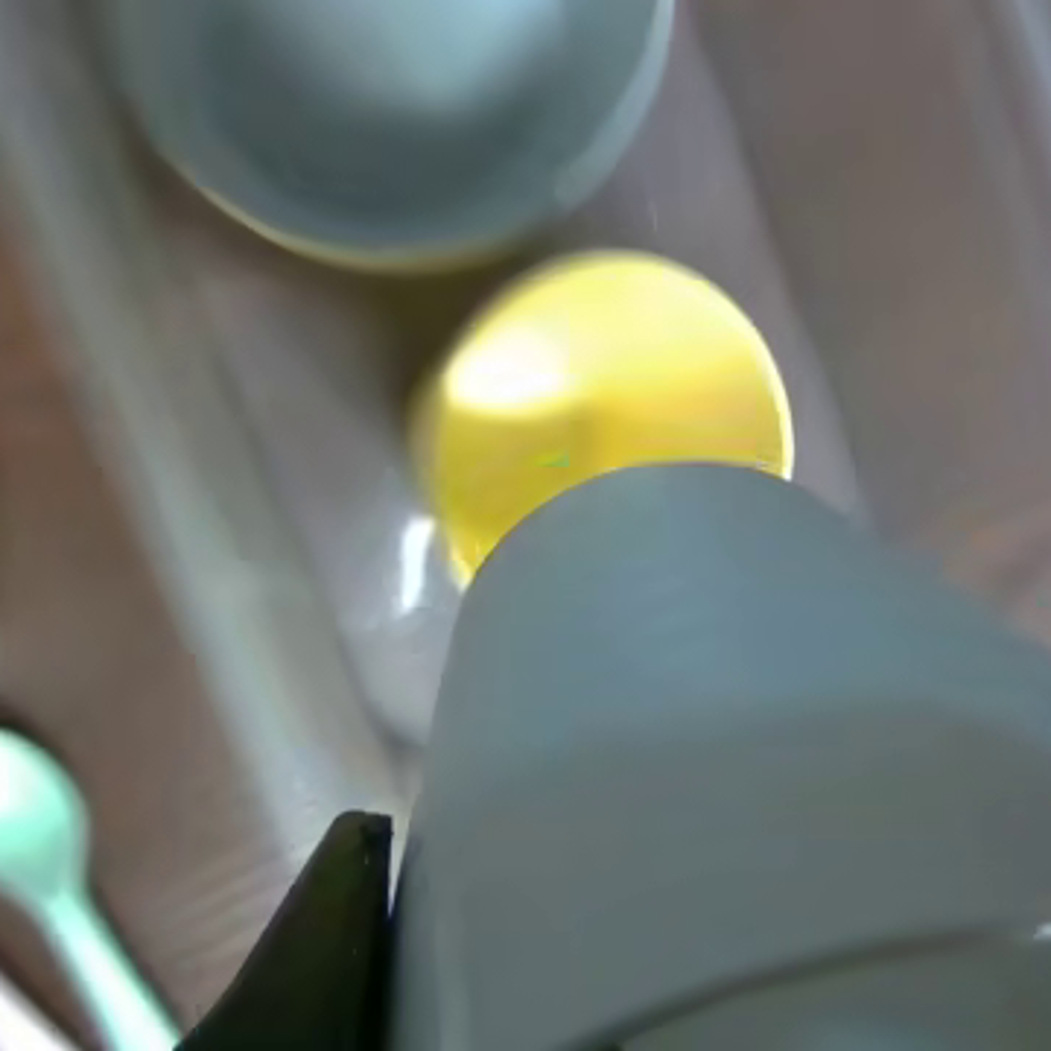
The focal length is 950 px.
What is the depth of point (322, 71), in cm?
24.7
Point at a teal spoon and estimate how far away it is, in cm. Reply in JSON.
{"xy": [10, 804], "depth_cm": 26.0}
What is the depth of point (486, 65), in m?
0.250
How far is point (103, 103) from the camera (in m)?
0.245
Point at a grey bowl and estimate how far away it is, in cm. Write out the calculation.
Pixel: (398, 126)
Edge pixels: (150, 134), (632, 134)
Apparent span = 632 - 150 = 482 px
Real span: about 12.9 cm
Distance = focal length * real span / apparent span = 950 * 12.9 / 482 = 25.4 cm
